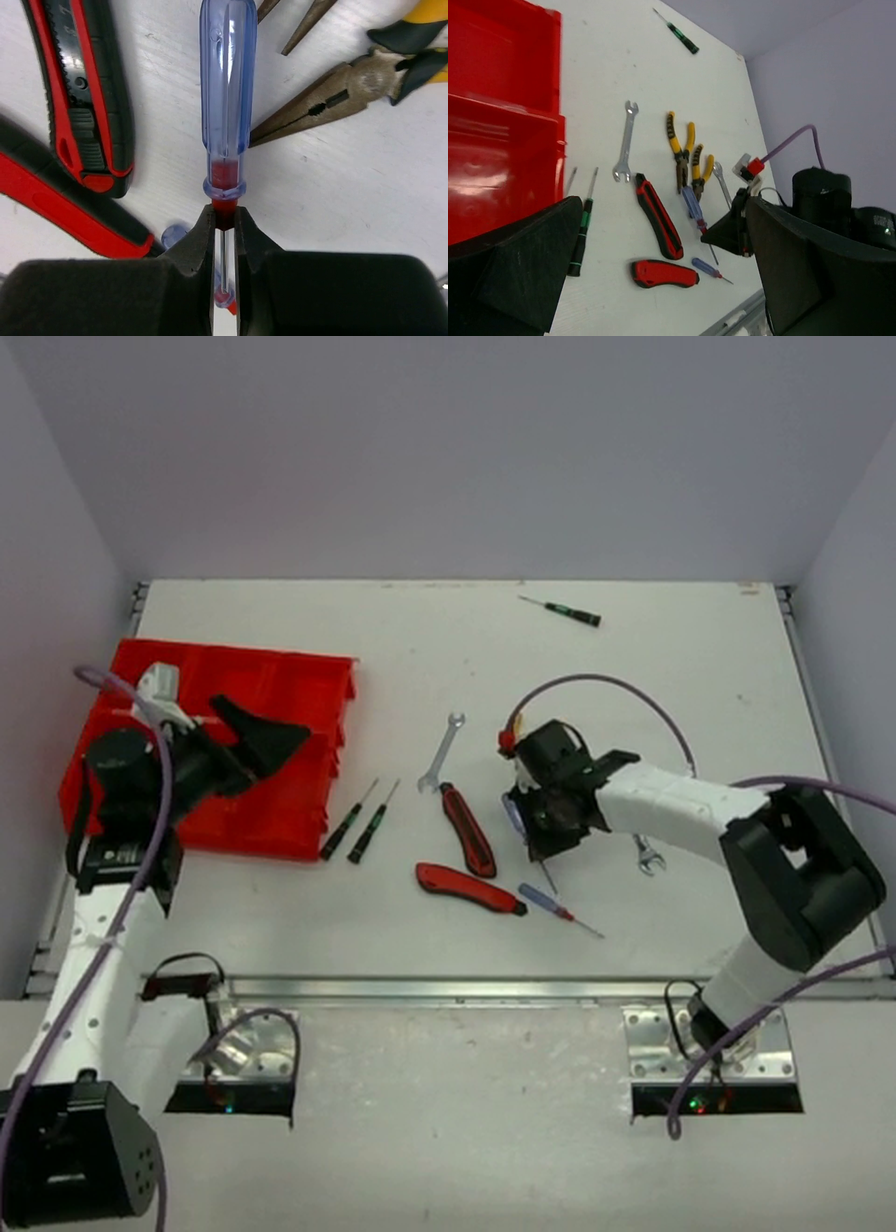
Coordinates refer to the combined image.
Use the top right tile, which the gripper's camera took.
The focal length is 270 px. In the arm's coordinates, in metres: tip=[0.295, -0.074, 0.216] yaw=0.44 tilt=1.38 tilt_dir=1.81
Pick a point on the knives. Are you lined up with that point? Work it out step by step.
Knives: pixel (663, 273)
Spot straight below the gripper: (517, 244)
Gap right in the image: about 0.203 m
Gap up in the image: about -0.022 m
Image right, in the arm's axes = (cos(yaw), sin(yaw)) = (cos(0.44), sin(0.44)) = (0.905, 0.426)
Image up, in the arm's axes = (-sin(yaw), cos(yaw)) = (-0.426, 0.905)
Move = gap right * image right + gap up * image up = 0.203 * (0.905, 0.426) + (-0.022) * (-0.426, 0.905) = (0.193, 0.067) m
New position = tip + move = (0.295, -0.074) + (0.193, 0.067) = (0.488, -0.007) m
Distance to move = sqrt(0.193^2 + 0.067^2) = 0.204 m
Lined up (within 0.02 m)? 0.204 >= 0.02, so no
